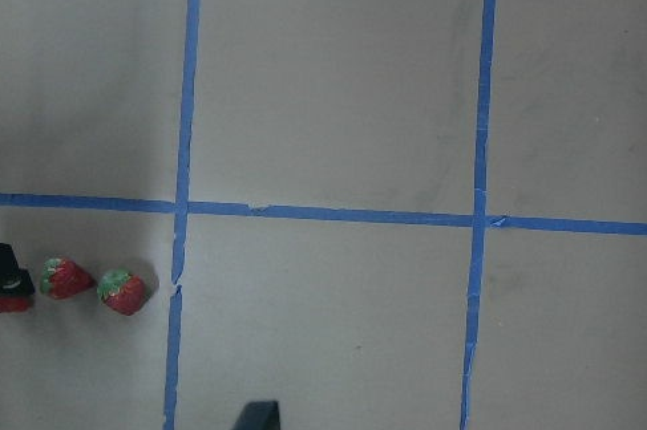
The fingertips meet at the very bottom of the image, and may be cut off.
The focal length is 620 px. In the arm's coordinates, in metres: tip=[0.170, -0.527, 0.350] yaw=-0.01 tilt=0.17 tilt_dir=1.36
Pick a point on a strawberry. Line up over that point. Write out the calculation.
Strawberry: at (121, 288)
Going straight down, the gripper lands at: (424, 285)
Offset right in the image ~ -0.233 m
Offset up in the image ~ 0.007 m
Image right, in the arm's axes = (cos(yaw), sin(yaw)) = (cos(-0.01), sin(-0.01)) = (1.000, -0.010)
Image up, in the arm's axes = (-sin(yaw), cos(yaw)) = (0.010, 1.000)
Move = offset right * image right + offset up * image up = -0.233 * (1.000, -0.010) + 0.007 * (0.010, 1.000) = (-0.233, 0.009) m
Target = tip + move = (0.170, -0.527) + (-0.233, 0.009) = (-0.063, -0.518) m
Length of the move = sqrt((-0.233)**2 + 0.009**2) = 0.233 m
Lined up to begin with (within 0.02 m)? 0.233 >= 0.02, so no
